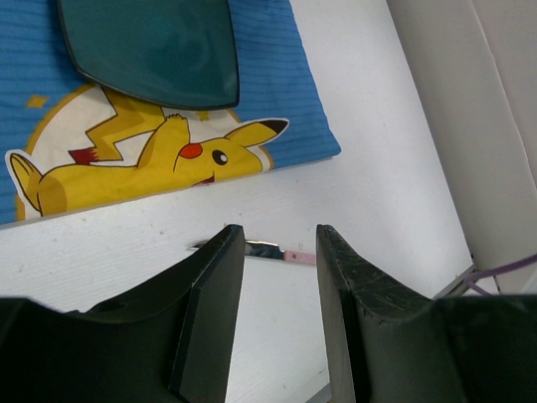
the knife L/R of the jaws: Left
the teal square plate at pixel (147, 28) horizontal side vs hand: Left
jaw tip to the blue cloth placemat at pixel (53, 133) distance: 9.9 inches
